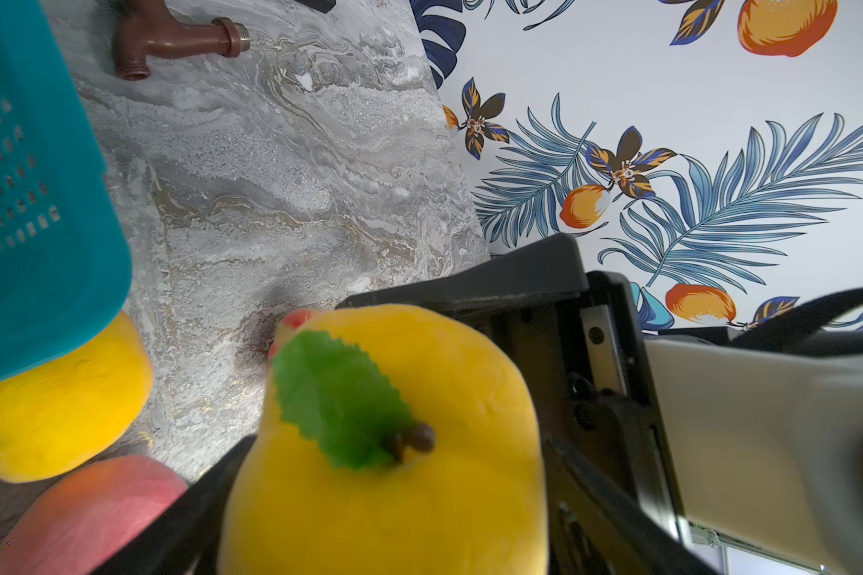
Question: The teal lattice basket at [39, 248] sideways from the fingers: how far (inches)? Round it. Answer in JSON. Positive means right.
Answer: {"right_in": -7}

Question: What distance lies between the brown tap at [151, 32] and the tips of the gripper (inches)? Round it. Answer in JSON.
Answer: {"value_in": 12}

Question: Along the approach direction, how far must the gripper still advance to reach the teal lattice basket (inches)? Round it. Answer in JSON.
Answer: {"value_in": 3}

